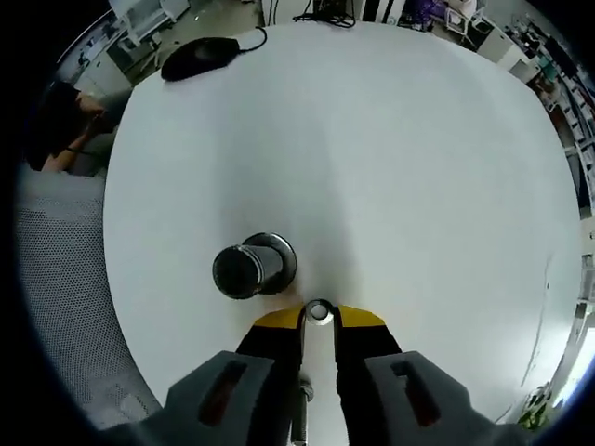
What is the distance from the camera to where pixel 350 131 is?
0.140 meters

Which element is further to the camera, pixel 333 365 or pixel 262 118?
pixel 262 118

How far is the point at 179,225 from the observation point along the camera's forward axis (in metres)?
0.128

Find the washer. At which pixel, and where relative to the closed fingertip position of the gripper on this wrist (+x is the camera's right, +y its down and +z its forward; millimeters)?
(320, 311), offset (-4, 7, -7)

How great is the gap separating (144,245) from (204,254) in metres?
0.070

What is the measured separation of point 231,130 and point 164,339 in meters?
0.197

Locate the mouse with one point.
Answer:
(197,58)

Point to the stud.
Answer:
(300, 413)

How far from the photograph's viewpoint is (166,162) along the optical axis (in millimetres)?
136

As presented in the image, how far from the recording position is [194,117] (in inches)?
5.63

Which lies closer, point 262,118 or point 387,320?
point 387,320

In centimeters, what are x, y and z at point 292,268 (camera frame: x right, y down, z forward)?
(-1.1, 3.2, 12.3)

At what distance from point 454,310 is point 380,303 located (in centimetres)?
7.8

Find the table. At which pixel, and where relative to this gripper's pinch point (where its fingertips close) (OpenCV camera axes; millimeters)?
(417, 166), offset (77, -98, 9)

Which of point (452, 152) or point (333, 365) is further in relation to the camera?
point (452, 152)

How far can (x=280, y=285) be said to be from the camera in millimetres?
118

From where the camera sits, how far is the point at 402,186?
5.27 inches

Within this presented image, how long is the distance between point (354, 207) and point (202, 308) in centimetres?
13.6

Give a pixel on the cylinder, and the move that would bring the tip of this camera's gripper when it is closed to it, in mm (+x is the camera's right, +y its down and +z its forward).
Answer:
[248,268], offset (-36, -35, -52)

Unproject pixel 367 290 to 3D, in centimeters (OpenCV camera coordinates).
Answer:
(4.0, 4.9, 12.3)

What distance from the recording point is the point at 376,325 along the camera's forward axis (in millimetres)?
88

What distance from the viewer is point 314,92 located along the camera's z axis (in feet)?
0.479
